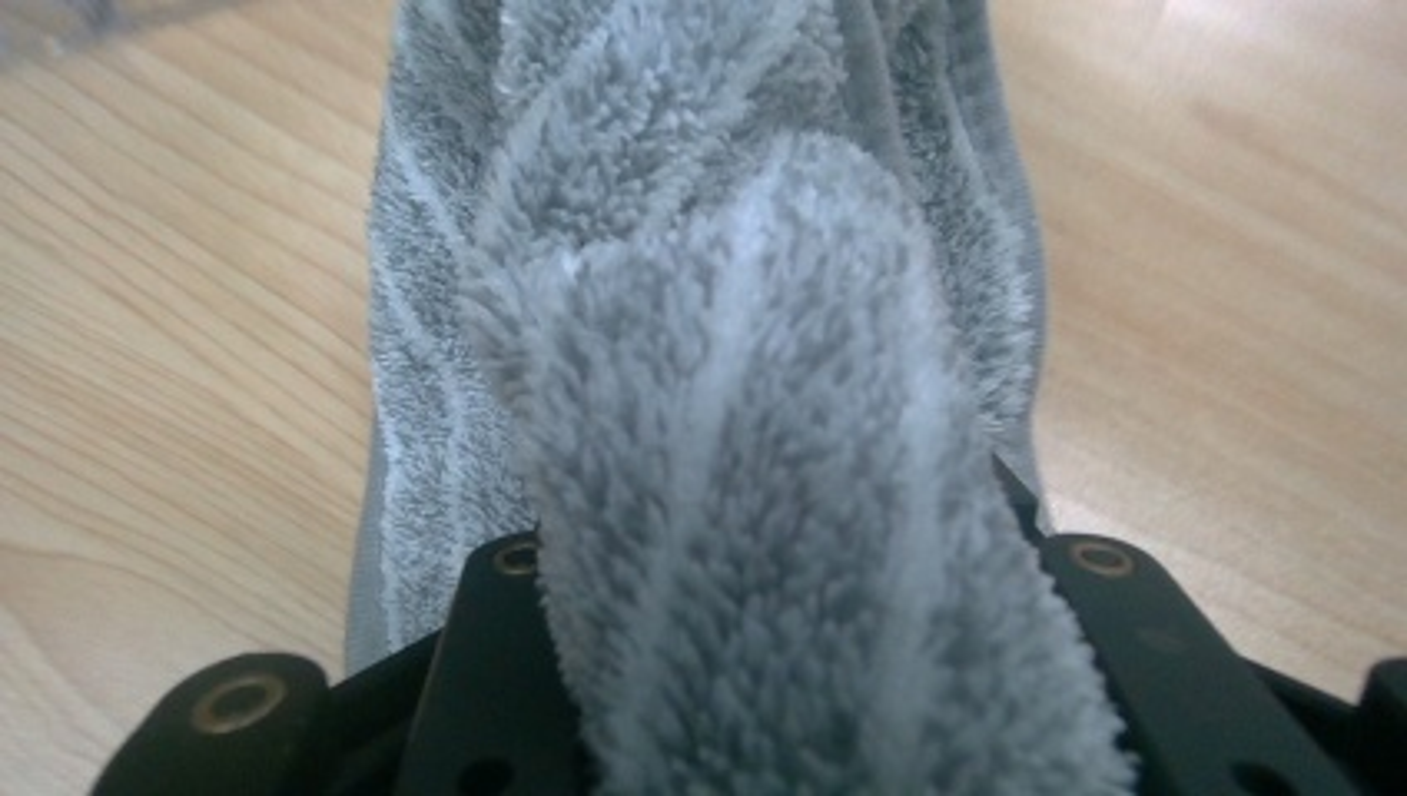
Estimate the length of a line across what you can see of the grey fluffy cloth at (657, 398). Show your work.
Actual size ≈ 13.4 cm
Opposite edges: (376, 398), (1030, 398)
Size in the image = 1030 - 376 = 654 px
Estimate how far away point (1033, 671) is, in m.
0.06
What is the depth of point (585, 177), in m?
0.08
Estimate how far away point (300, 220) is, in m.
0.17
